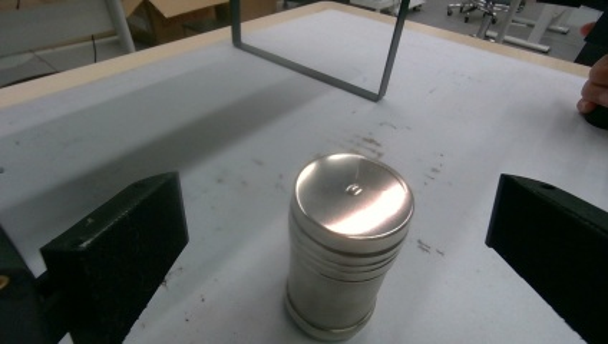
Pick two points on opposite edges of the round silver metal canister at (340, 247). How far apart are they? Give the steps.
Actual size ≈ 3.4 cm
Edge pixels: (290, 232), (390, 263)
Apparent size = √((390 − 290)² + (263 − 232)²) = 105 px
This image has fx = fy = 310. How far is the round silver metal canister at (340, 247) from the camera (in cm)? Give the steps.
Depth = focal length × actual size ÷ apparent size = 310 × 3.4 ÷ 105 = 10.0 cm
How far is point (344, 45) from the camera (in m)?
0.423
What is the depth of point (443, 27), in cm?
260.5
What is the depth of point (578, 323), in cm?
6.6
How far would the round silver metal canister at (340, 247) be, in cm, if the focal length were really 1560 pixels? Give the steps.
Depth = focal length × actual size ÷ apparent size = 1560 × 3.4 ÷ 105 = 50.5 cm
